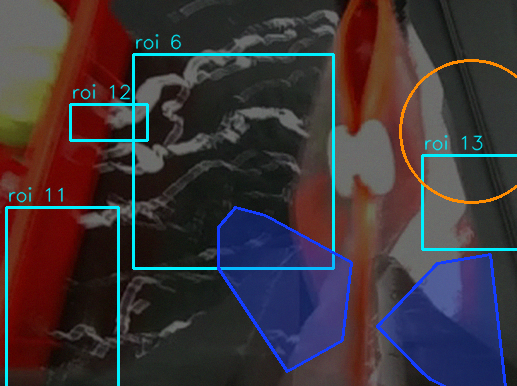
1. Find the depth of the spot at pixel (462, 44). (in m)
0.420 meters, roughly.
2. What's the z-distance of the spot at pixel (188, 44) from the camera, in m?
0.478 meters, roughly.
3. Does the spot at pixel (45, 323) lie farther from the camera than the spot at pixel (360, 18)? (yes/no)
yes
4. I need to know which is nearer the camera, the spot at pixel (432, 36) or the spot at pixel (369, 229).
Going with the spot at pixel (369, 229).
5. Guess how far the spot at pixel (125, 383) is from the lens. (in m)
Its depth is about 0.082 meters.
